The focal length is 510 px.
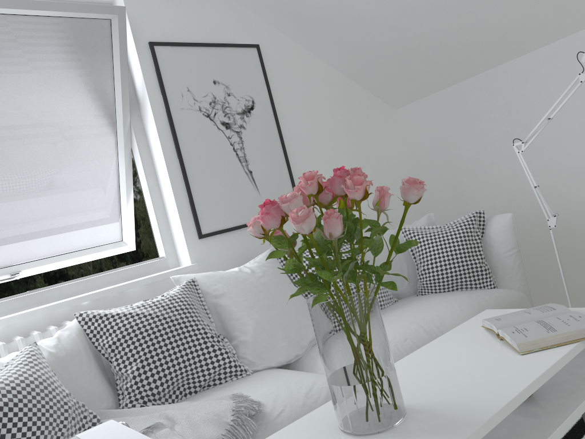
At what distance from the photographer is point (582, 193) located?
2.94m

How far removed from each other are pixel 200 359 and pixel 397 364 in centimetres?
82

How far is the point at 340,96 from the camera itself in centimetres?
349

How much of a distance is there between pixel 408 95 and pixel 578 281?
64.9 inches

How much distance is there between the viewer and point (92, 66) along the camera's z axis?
8.22ft

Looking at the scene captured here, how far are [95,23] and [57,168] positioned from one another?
74cm

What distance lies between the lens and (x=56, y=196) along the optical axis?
262 centimetres

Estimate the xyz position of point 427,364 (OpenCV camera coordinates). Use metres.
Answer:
(0.39, 0.42, 1.45)

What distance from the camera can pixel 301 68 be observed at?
131 inches

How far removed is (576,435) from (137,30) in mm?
2677

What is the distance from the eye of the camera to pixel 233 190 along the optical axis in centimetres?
284

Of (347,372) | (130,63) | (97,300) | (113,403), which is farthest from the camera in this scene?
(130,63)

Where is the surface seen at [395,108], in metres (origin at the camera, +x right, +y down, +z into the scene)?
(0.78, -0.84, 3.81)

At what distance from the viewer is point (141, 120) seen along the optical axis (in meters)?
2.73

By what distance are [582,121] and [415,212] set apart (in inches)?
50.1

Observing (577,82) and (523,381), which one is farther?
(577,82)

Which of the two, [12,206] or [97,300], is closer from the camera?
[97,300]

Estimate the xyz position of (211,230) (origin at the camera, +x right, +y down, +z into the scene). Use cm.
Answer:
(-43, 6, 272)

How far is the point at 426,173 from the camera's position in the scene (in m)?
3.73

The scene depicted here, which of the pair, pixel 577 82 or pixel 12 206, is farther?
pixel 577 82

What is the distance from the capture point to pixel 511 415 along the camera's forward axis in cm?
132

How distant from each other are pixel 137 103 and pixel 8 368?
1604 millimetres

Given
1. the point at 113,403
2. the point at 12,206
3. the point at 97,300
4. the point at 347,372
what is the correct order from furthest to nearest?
the point at 12,206 → the point at 97,300 → the point at 113,403 → the point at 347,372
